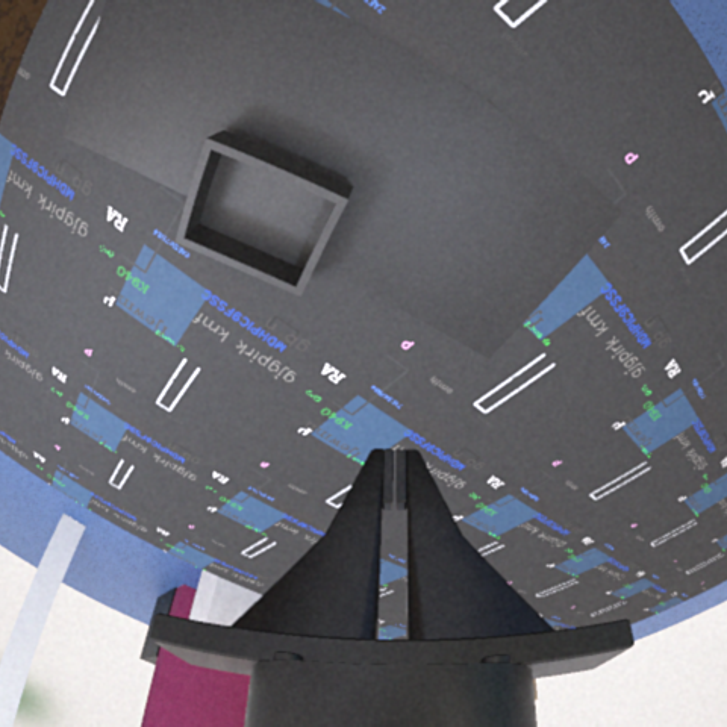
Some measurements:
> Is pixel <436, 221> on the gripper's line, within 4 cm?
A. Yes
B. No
B
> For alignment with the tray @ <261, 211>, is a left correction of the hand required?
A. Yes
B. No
A
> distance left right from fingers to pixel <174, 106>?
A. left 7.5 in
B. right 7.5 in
A
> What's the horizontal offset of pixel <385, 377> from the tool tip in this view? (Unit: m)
Left 0.012 m
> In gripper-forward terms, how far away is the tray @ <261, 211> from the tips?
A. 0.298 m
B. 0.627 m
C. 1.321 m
A
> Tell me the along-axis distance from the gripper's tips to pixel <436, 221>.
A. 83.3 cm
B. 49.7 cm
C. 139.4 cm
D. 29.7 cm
D
